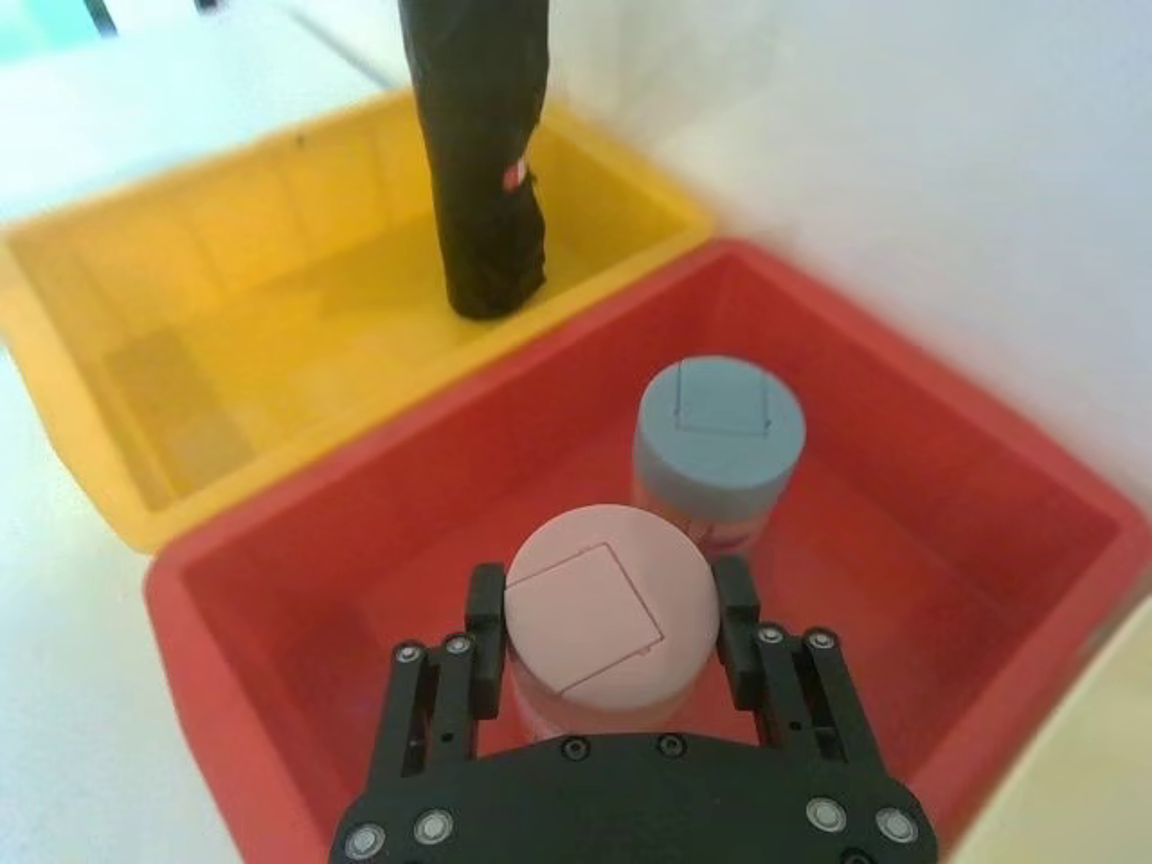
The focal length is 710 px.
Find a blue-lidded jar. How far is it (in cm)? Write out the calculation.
Pixel: (722, 422)
Edge pixels: (677, 514), (752, 364)
Size in pixels = √((752 − 677)² + (514 − 364)²) = 168 px
Actual size ≈ 5.3 cm
Depth = focal length × actual size ÷ size in pixels = 710 × 5.3 ÷ 168 = 22.4 cm
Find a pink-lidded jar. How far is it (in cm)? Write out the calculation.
Pixel: (596, 677)
Edge pixels: (601, 504), (623, 721)
Size in pixels = √((623 − 601)² + (721 − 504)²) = 218 px
Actual size ≈ 4.9 cm
Depth = focal length × actual size ÷ size in pixels = 710 × 4.9 ÷ 218 = 16.0 cm
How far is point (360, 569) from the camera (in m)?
0.25
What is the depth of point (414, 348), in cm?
33.8
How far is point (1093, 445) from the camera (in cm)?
23.5
